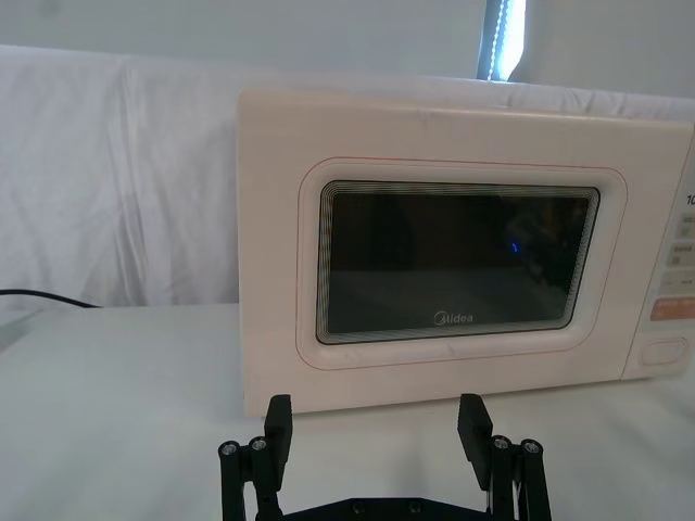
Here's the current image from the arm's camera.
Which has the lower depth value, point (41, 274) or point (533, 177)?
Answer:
point (533, 177)
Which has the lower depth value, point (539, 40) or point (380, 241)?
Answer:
point (380, 241)
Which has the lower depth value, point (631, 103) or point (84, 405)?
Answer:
point (84, 405)
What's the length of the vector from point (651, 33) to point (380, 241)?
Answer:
approximately 91.6 cm
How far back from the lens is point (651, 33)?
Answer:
approximately 86.0 cm
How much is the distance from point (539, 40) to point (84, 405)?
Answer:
approximately 95.7 cm
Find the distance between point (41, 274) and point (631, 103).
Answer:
approximately 91.7 cm
